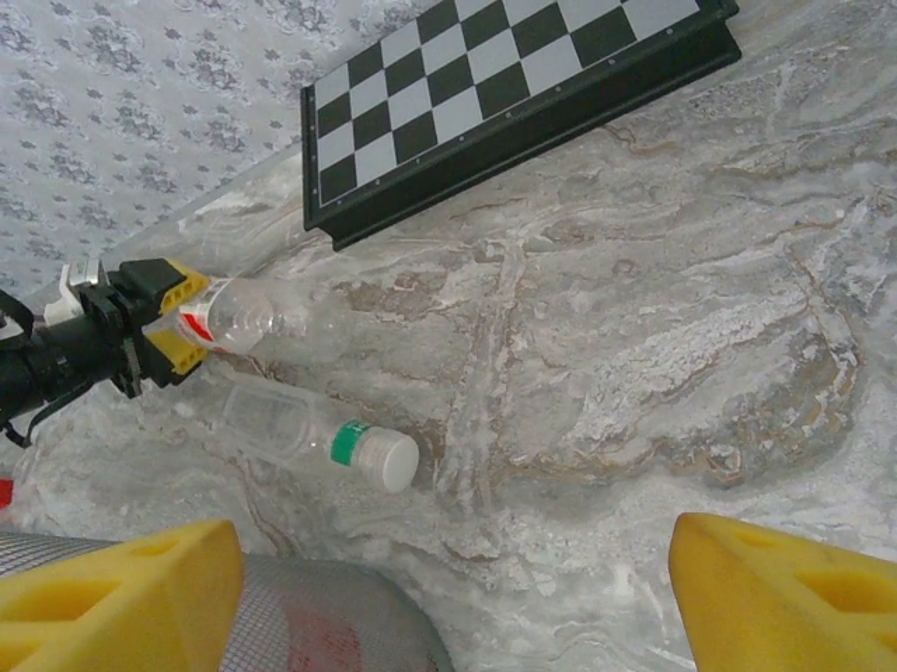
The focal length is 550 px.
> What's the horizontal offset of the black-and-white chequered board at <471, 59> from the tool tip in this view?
Right: 1.8 centimetres
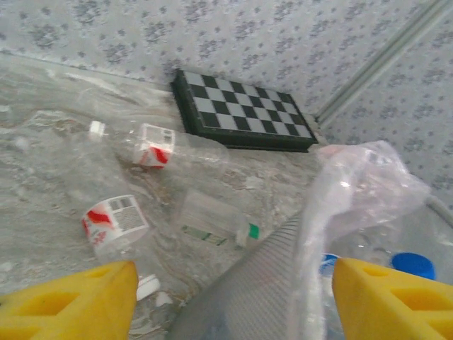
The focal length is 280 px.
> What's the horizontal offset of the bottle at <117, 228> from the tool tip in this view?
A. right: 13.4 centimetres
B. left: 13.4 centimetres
B
